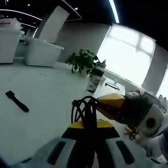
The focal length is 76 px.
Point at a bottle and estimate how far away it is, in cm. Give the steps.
Position in the image: (96, 78)
Edges: (88, 91), (102, 61)
Size in the image = √((102 - 88)² + (91 - 61)²) = 33 px
True size ≈ 22.7 cm
Depth = focal length · true size / size in the image = 76 · 22.7 / 33 = 52.3 cm
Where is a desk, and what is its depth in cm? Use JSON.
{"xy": [27, 85], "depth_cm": 26.9}
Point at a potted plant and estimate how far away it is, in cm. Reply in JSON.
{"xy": [81, 60], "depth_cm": 83.5}
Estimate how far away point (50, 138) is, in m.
0.132
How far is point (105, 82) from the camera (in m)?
1.152
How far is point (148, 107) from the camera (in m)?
0.124
